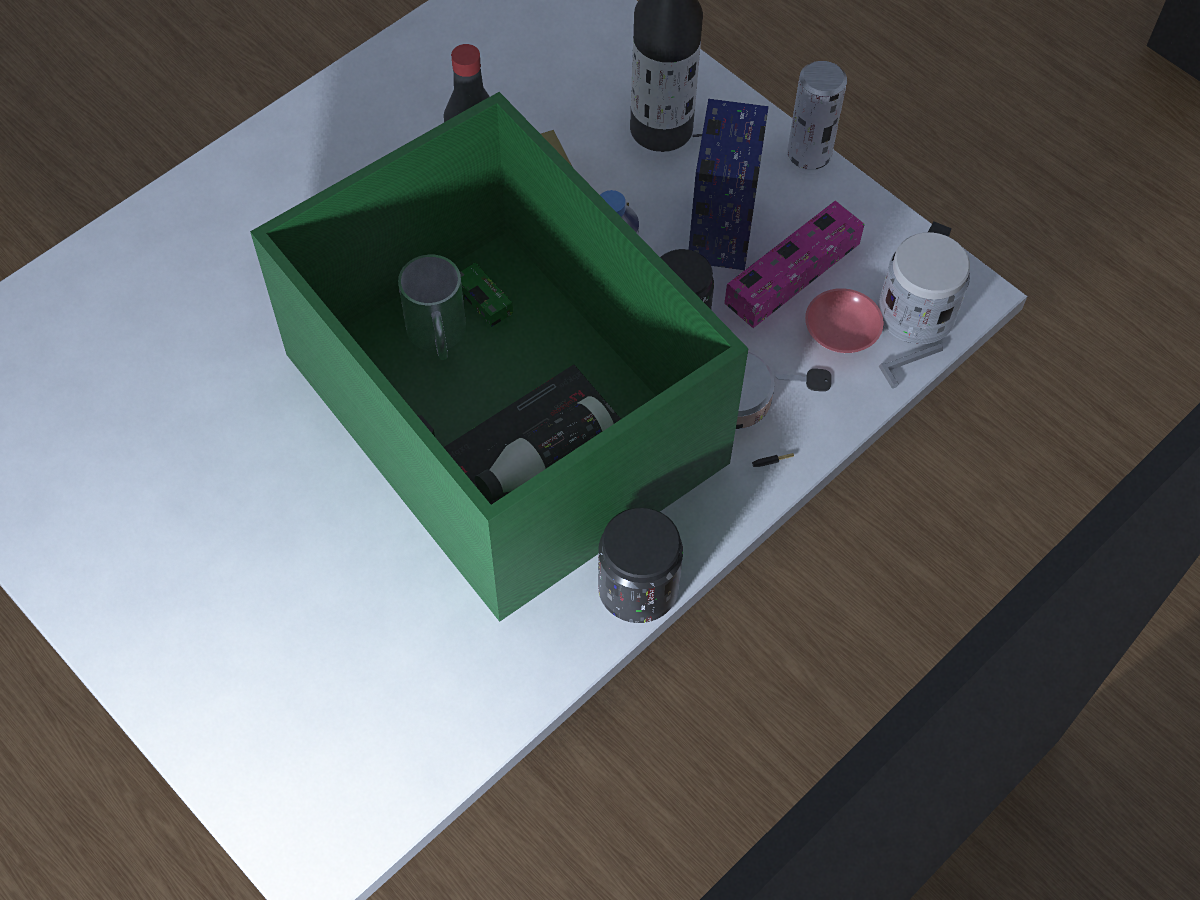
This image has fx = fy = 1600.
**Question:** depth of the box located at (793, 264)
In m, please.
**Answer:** ~1.77 m

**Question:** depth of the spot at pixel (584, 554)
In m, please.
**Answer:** ~1.61 m

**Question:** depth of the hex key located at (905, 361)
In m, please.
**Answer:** ~1.75 m

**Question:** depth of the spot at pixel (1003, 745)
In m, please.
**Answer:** ~1.59 m

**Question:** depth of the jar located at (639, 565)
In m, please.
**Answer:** ~1.51 m

